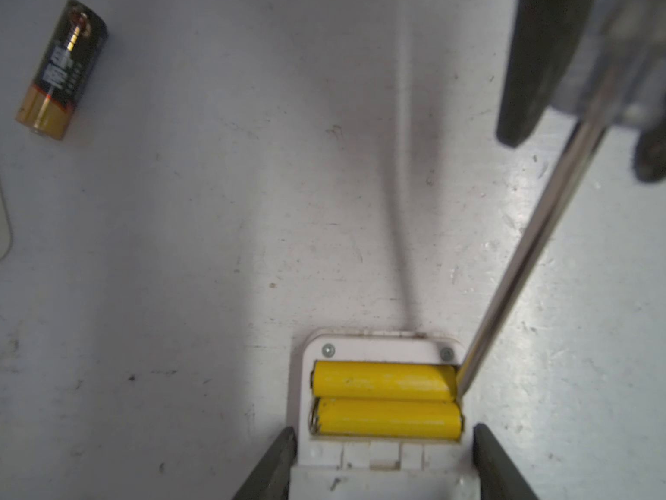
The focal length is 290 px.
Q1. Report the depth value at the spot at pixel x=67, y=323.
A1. 0.114 metres

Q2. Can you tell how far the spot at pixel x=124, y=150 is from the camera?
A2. 0.124 metres

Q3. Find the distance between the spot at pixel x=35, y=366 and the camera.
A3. 0.113 metres

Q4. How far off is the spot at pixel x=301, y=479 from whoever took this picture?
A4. 0.079 metres

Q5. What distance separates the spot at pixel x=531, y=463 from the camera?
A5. 0.084 metres

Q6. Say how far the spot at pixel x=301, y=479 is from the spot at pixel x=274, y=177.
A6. 0.093 metres

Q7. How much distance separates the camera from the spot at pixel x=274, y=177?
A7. 0.114 metres

